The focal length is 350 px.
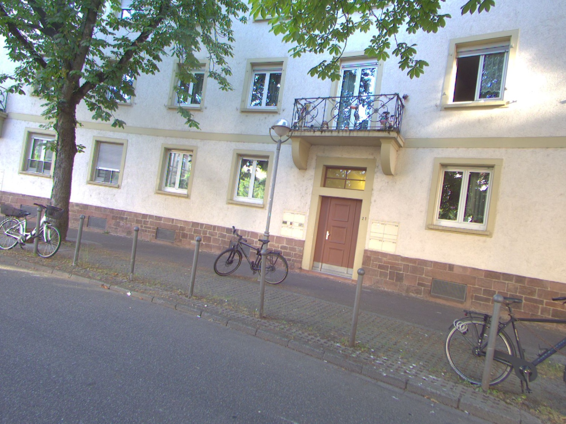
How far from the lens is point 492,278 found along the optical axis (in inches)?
313

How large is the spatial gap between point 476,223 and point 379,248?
2451 millimetres

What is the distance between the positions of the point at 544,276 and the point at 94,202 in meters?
14.3

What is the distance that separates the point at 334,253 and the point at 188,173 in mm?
6359

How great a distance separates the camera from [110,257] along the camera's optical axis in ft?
28.8

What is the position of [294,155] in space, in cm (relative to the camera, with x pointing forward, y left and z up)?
(1025, -33, 159)

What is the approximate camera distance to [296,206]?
10.8 meters

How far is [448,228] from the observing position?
28.1 ft

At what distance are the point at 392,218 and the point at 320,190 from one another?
2.29m

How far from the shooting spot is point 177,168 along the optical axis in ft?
43.9

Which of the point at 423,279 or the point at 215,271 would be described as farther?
the point at 423,279

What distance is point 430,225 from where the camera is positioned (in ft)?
29.0

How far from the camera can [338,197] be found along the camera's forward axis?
33.5 ft

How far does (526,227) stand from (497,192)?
3.16ft

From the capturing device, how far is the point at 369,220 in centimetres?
973

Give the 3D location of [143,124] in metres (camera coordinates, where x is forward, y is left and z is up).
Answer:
(13.17, 5.19, 3.12)

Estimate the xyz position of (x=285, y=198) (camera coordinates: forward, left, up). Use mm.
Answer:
(10981, -69, 420)

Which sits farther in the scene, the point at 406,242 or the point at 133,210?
the point at 133,210

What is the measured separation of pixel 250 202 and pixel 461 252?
21.2ft

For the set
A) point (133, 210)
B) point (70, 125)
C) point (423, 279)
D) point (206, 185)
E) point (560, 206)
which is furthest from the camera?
point (133, 210)

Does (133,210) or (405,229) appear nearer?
(405,229)

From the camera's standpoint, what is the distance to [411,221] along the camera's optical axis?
9131 mm

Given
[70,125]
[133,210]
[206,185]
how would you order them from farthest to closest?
[133,210], [206,185], [70,125]
